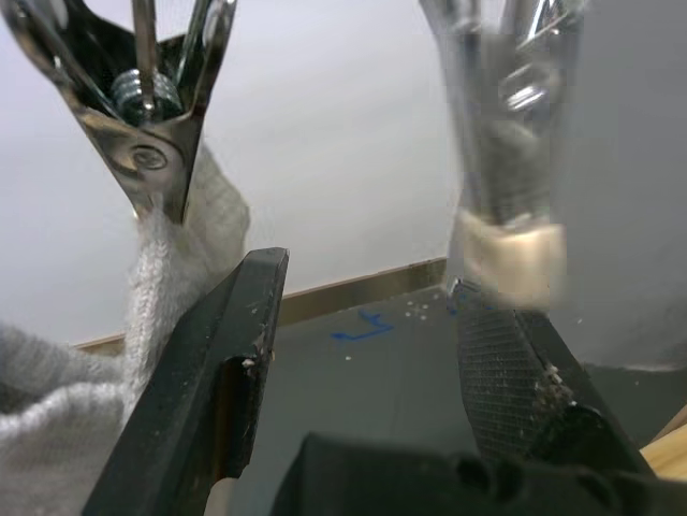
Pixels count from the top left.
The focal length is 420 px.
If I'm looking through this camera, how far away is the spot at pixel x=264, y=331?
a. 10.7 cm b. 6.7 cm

b

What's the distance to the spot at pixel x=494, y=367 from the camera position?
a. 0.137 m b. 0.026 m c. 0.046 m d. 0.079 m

d

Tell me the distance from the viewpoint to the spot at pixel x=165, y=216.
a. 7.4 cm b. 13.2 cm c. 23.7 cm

a

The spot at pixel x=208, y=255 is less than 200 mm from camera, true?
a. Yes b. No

a

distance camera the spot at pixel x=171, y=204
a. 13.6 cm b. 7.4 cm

b

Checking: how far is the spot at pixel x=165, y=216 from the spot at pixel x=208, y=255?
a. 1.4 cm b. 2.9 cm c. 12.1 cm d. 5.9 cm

a

